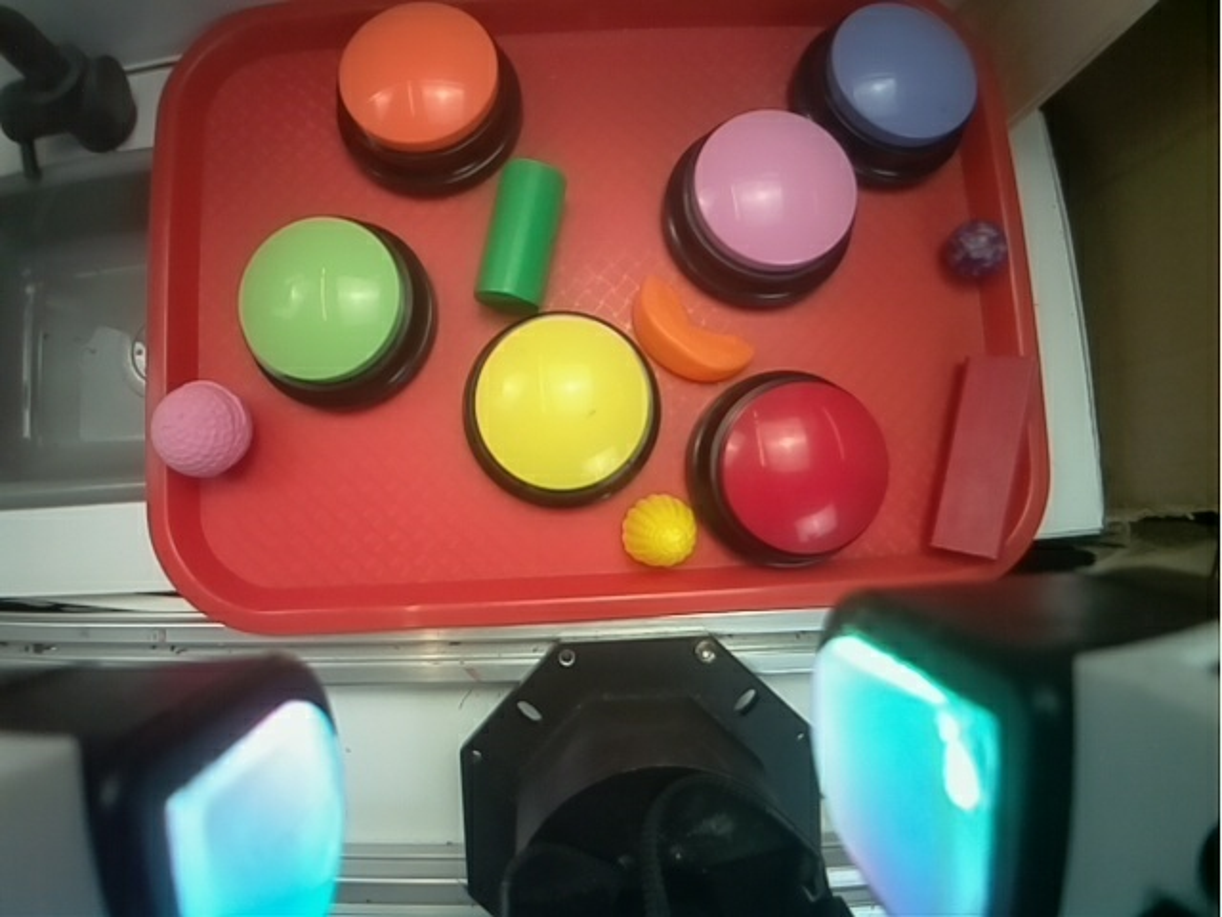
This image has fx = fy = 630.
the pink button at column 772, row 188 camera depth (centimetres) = 26
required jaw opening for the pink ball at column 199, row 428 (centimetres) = 4
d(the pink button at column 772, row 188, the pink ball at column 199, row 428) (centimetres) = 26
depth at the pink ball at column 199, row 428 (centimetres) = 26
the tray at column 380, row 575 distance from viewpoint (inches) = 11
